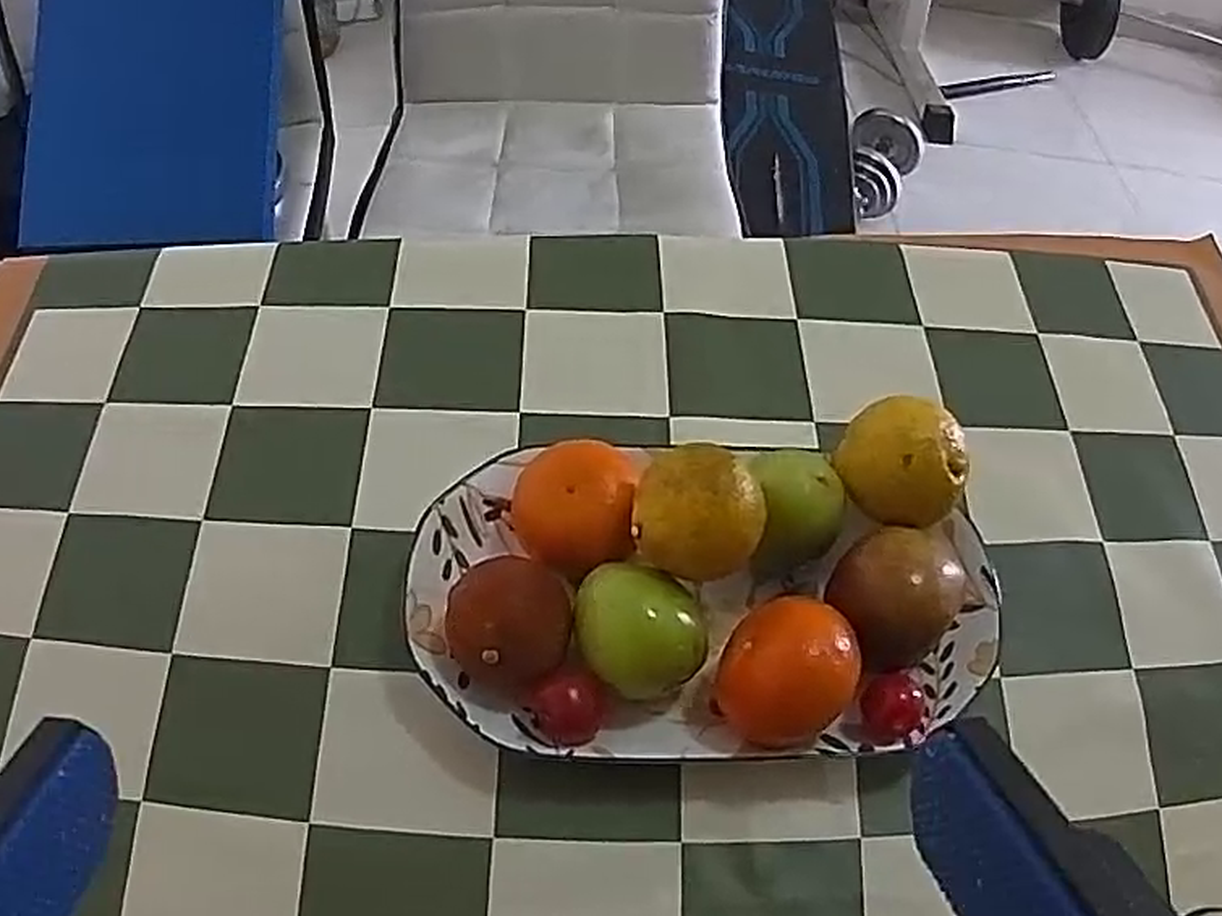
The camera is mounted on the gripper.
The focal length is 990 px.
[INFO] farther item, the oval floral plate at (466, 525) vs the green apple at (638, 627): the oval floral plate
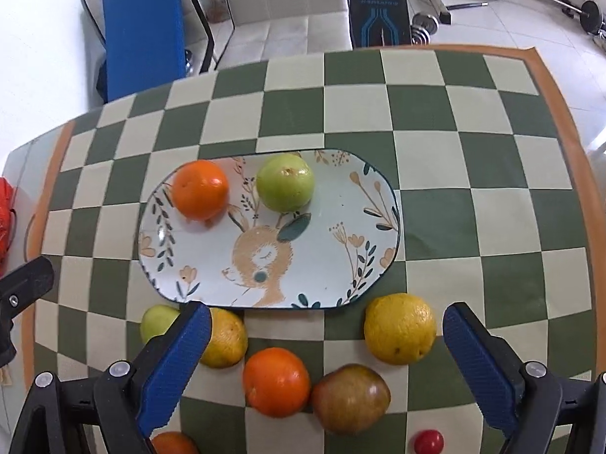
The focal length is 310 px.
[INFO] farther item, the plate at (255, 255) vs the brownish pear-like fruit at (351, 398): the plate
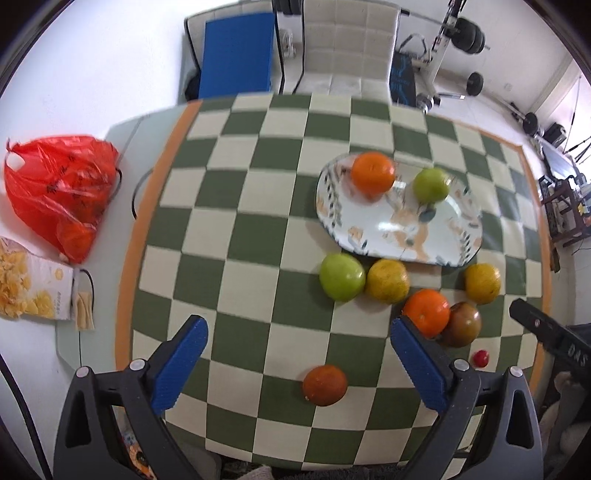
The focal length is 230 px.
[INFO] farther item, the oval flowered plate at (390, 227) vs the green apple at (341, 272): the oval flowered plate
